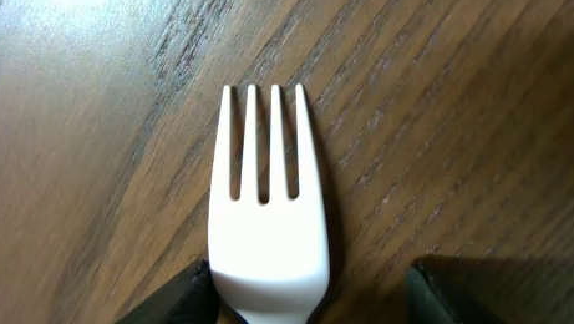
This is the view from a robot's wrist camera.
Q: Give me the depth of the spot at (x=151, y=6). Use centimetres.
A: ~8.5 cm.
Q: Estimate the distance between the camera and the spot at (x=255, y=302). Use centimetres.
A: ~9.5 cm.
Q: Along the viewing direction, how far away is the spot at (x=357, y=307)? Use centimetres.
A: ~9.9 cm.
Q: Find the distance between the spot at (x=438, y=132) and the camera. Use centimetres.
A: ~8.6 cm.
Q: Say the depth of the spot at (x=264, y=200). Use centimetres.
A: ~9.2 cm.
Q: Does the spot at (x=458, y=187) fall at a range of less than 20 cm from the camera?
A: Yes.
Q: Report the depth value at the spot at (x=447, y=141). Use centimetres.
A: ~8.6 cm.
